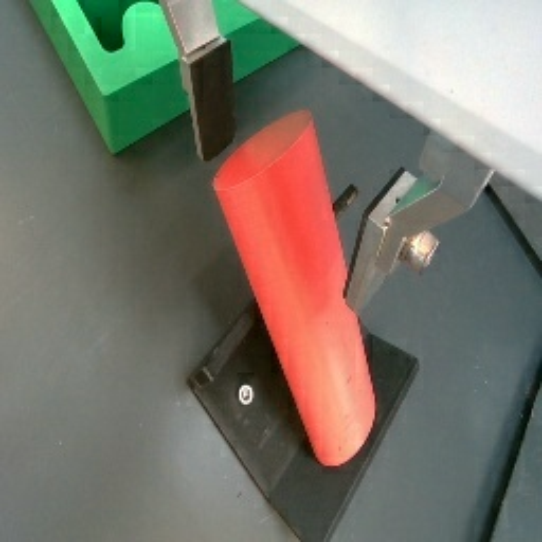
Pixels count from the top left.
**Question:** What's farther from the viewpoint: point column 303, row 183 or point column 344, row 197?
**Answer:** Point column 344, row 197.

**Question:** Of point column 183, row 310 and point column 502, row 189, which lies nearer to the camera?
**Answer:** That would be point column 183, row 310.

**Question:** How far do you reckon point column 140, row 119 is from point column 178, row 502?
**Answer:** It's about 0.187 m.

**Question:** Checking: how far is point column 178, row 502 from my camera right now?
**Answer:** 0.198 m or so.

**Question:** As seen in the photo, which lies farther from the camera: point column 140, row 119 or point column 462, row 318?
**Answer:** Point column 462, row 318 sits farther back.

